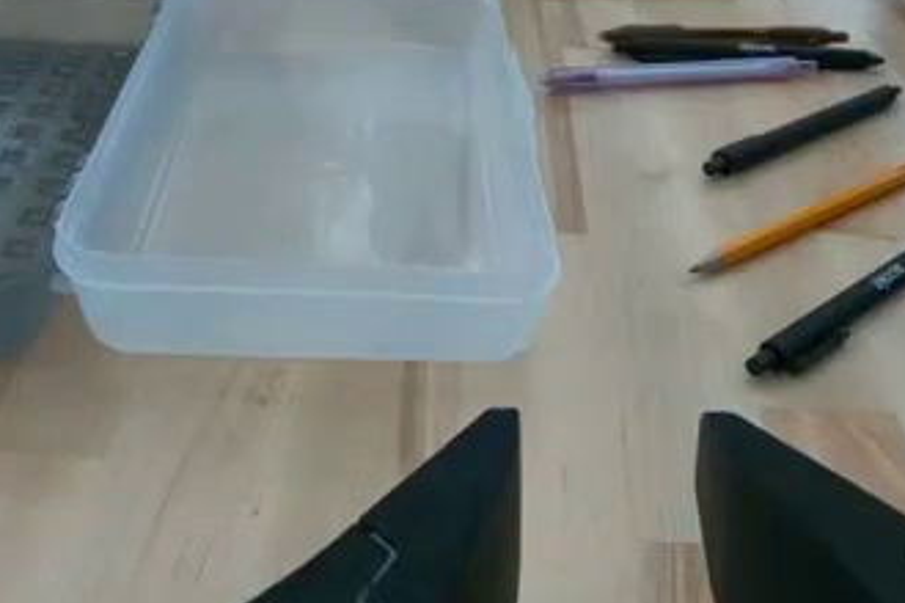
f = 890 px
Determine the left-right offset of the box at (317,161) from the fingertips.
0.093 m to the left.
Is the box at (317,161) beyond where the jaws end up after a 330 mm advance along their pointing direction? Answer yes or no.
No.
